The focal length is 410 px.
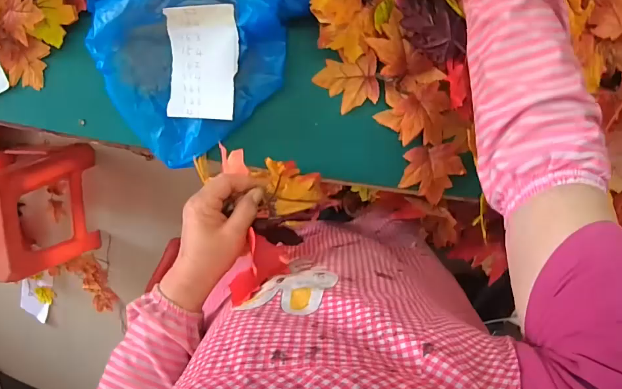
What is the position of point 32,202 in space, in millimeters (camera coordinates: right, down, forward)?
(-1025, 67, 1250)

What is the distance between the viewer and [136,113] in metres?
0.486

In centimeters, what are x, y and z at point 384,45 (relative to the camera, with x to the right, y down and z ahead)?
(8.9, -17.9, 46.4)

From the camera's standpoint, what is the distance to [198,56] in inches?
17.99

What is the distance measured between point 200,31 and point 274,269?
11.17 inches

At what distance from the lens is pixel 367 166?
0.528 meters

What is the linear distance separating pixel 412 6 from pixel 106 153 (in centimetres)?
113.7

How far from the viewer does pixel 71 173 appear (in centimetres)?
104.2

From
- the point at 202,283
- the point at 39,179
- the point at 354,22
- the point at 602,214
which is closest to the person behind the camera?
the point at 602,214

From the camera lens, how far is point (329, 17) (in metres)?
0.437

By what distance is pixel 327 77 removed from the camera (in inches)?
19.90

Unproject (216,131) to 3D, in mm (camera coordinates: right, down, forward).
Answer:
(-120, -78, 501)

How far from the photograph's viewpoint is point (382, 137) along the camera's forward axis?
0.519m

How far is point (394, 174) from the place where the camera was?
528 millimetres

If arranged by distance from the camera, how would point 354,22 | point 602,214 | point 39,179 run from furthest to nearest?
point 39,179
point 354,22
point 602,214

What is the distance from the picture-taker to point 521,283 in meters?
0.259

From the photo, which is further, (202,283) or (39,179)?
(39,179)

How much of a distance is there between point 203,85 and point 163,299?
25.6 centimetres

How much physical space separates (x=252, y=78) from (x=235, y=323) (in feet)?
1.059

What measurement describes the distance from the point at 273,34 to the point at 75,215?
0.981 m

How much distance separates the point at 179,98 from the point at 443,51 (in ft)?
1.068

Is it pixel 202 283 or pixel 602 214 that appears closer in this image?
pixel 602 214
